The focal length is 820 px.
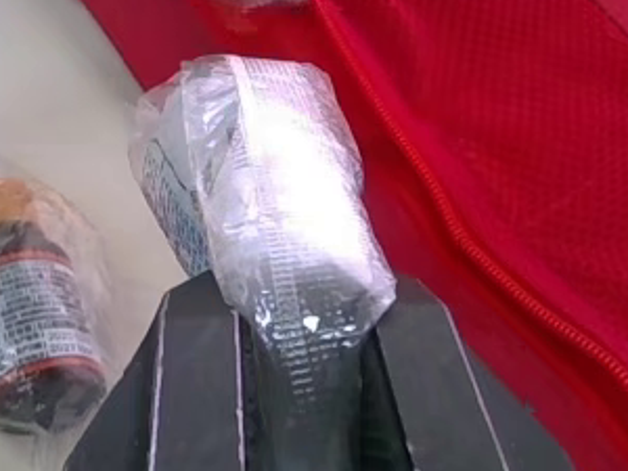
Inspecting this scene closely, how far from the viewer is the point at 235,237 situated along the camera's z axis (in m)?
0.080

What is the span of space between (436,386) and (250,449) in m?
0.016

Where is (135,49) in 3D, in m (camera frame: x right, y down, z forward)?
(-0.055, -0.058, 0.246)

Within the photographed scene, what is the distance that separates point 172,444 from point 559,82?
231 millimetres

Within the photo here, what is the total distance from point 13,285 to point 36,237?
0.050 feet

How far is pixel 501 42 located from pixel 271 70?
0.592 ft

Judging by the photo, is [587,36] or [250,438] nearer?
[250,438]

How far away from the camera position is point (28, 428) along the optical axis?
0.577 ft

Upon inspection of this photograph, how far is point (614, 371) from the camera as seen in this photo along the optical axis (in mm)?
204

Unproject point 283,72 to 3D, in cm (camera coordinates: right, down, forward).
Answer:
(-0.4, -2.2, 10.8)

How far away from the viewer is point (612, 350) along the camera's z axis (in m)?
0.209

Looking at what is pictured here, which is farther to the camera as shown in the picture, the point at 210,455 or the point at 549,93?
the point at 549,93

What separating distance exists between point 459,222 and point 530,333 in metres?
0.034

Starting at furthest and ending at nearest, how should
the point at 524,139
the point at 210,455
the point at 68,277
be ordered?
1. the point at 524,139
2. the point at 68,277
3. the point at 210,455

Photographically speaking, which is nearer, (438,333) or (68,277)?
(438,333)

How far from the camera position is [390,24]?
10.39 inches

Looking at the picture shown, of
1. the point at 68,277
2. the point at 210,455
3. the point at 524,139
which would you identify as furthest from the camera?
the point at 524,139

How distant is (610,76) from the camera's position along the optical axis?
0.896ft

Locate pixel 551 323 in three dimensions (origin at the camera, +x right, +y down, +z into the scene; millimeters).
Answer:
(57, 21, 208)

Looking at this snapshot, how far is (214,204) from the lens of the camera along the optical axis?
85 millimetres

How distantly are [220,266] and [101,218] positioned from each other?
0.472 feet

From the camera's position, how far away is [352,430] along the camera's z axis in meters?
0.076

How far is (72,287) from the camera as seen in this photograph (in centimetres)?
18.8
